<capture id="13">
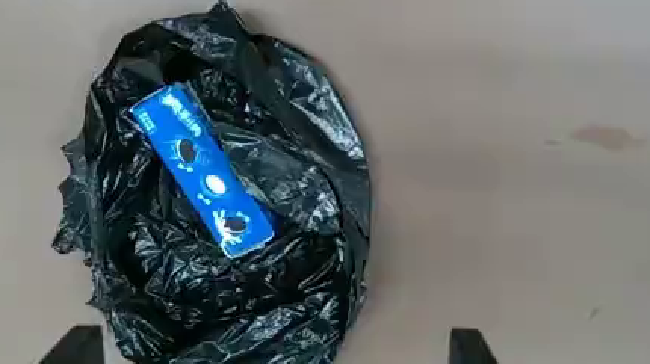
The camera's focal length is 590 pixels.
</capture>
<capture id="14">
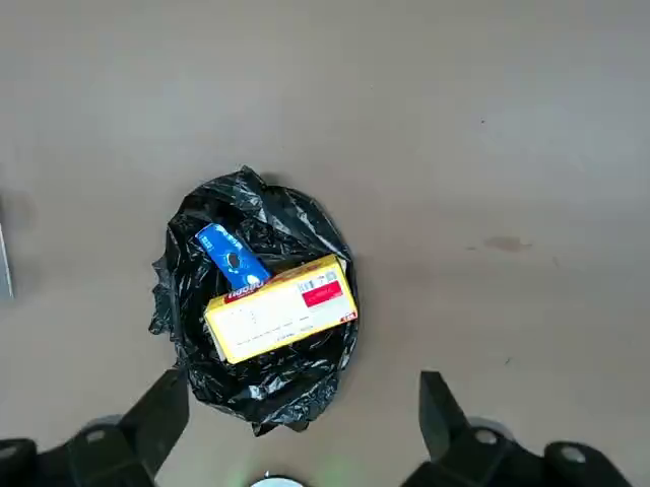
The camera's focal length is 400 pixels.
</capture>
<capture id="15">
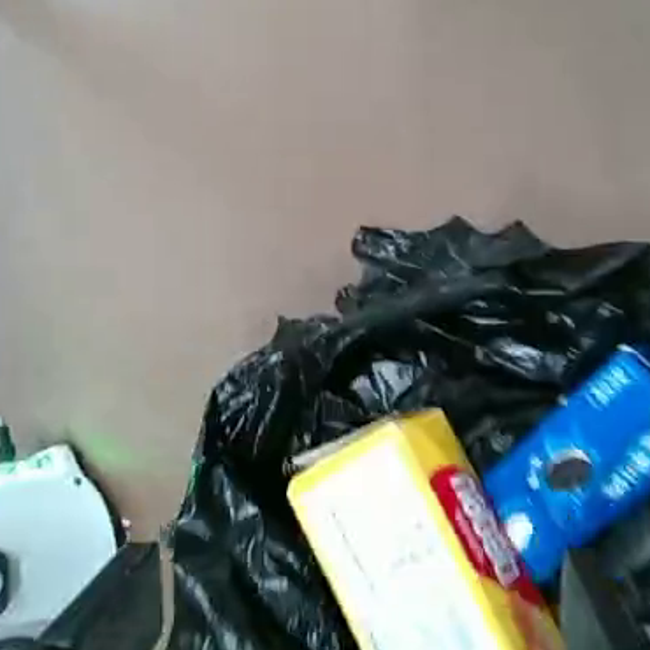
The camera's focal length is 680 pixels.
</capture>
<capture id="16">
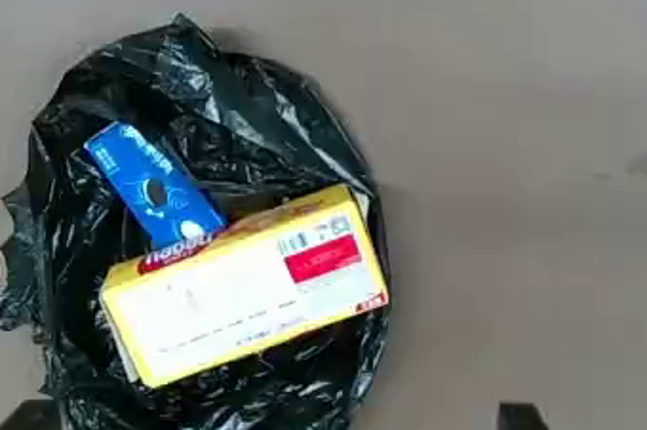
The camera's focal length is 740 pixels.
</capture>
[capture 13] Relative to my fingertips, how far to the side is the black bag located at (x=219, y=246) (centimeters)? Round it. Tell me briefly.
Probably 9 centimeters left.
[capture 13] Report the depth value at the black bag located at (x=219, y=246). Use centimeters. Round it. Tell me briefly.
Somewhere near 57 centimeters.
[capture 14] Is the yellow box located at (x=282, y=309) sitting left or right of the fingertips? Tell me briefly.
Looks like left.
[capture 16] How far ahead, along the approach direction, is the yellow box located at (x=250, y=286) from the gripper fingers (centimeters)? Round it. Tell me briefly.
About 39 centimeters.
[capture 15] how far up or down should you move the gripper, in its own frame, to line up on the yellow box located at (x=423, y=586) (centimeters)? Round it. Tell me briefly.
It's 9 centimeters down.
